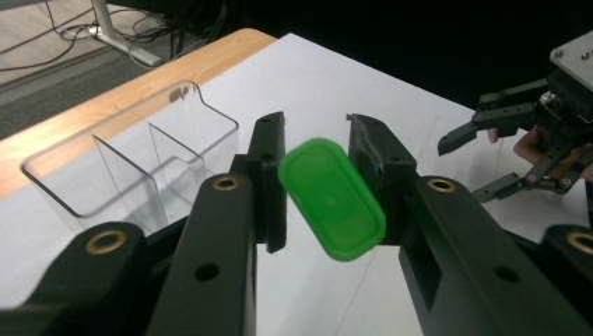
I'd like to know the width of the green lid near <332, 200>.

19 mm

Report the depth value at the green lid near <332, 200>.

80 mm

